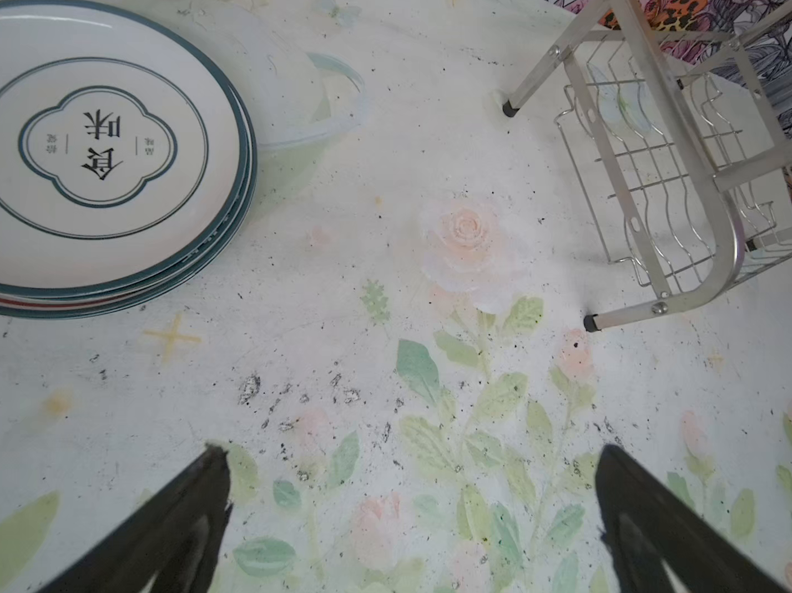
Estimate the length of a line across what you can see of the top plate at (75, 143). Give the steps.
Actual size ≈ 17.7 cm
Edges: (74, 0), (74, 294)
Size in the image = 294 − 0 = 294 px
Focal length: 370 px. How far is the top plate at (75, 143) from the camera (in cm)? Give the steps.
Distance from the camera = focal length × actual size / size in the image = 370 × 17.7 / 294 = 22.3 cm
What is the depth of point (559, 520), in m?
0.31
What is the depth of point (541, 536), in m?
0.30
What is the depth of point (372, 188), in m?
0.33
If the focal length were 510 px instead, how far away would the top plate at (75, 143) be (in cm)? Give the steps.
Distance from the camera = focal length × actual size / size in the image = 510 × 17.7 / 294 = 30.7 cm
